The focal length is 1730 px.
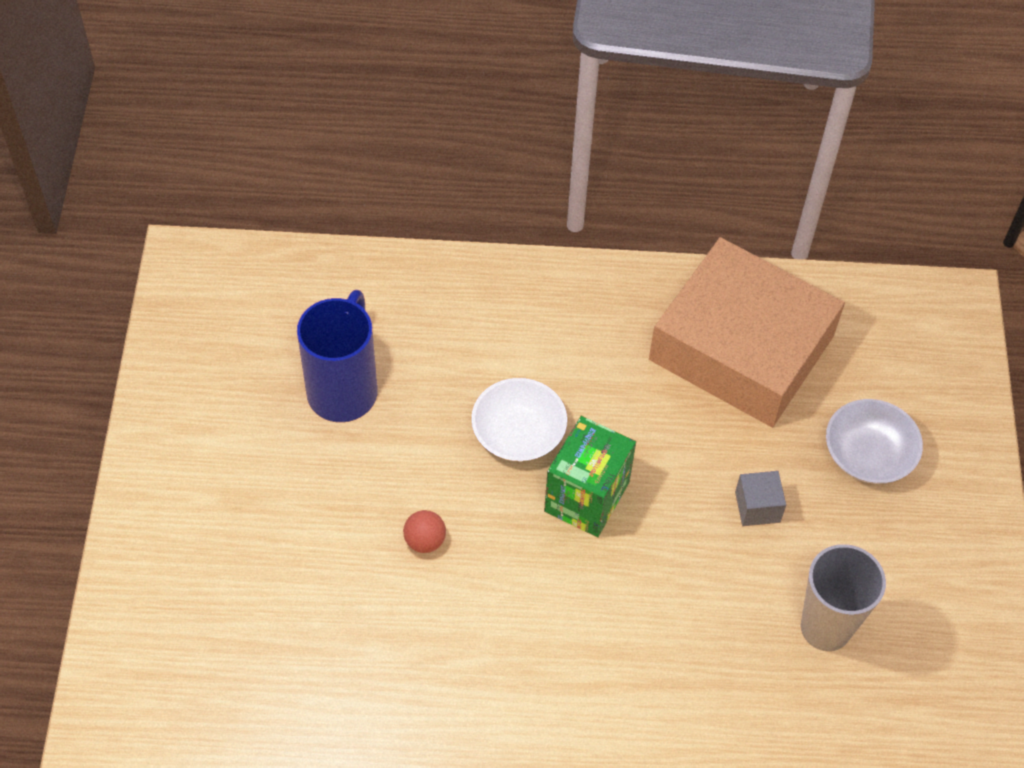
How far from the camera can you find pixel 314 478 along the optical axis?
5.398 feet

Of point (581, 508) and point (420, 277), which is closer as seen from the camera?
point (581, 508)

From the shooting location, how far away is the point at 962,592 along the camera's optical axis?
1.60m

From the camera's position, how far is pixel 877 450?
1.67 m

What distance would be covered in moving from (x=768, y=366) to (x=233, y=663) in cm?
57.1

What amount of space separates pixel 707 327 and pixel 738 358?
0.04 m

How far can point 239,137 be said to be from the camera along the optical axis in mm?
3001

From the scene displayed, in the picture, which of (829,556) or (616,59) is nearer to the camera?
(829,556)

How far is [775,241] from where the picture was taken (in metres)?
2.91

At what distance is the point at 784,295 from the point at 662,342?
129 mm

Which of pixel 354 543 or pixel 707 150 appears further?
pixel 707 150

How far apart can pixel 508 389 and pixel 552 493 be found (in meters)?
0.14

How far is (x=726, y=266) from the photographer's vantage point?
1.71 m

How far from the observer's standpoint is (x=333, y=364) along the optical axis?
5.209 feet

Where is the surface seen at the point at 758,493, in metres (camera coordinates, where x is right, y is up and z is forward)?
(0.229, -0.102, 1.605)

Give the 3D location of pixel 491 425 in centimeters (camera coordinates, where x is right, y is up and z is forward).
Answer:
(-2.0, -4.0, 167.3)

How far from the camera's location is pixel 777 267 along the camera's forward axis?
171.0 cm

